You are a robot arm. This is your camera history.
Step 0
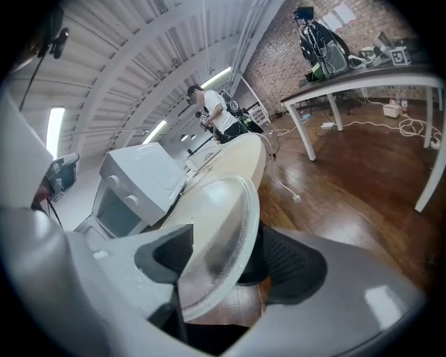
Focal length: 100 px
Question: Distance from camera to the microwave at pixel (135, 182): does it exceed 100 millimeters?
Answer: yes

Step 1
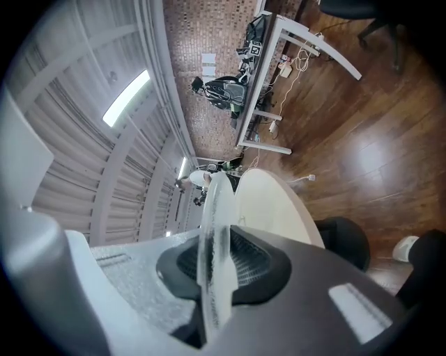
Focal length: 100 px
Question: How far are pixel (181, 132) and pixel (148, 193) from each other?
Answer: 2288 millimeters

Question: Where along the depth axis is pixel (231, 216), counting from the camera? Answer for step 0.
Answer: 116 millimeters

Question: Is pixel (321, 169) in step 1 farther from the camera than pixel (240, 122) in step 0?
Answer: no

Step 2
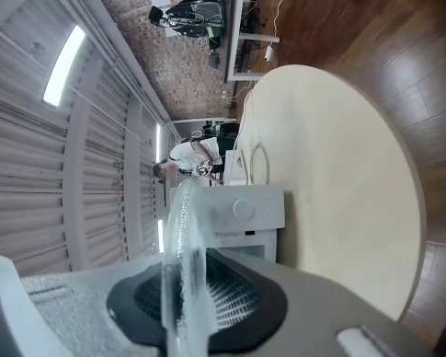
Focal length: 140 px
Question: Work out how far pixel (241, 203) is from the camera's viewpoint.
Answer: 249 millimeters

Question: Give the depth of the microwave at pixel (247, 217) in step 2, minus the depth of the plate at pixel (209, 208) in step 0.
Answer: 92 millimeters

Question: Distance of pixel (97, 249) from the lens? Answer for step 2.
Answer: 1531 millimeters

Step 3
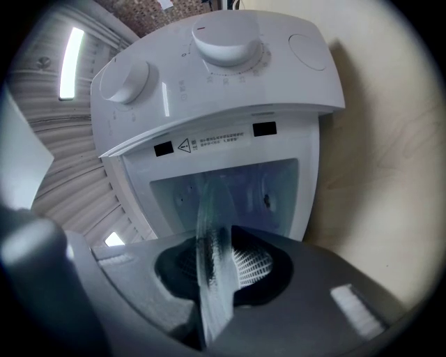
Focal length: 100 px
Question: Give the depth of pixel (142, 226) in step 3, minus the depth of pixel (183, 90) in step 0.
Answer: -1341 millimeters

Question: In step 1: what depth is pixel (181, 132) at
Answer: 3381 millimeters

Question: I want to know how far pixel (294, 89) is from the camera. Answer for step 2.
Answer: 219 millimeters

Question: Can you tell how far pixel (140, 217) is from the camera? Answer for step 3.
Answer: 1429 millimeters

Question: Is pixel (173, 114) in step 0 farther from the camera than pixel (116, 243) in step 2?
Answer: yes

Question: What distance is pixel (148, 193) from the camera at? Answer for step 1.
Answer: 2421 millimeters

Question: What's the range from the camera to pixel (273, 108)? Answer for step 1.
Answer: 1626 millimeters

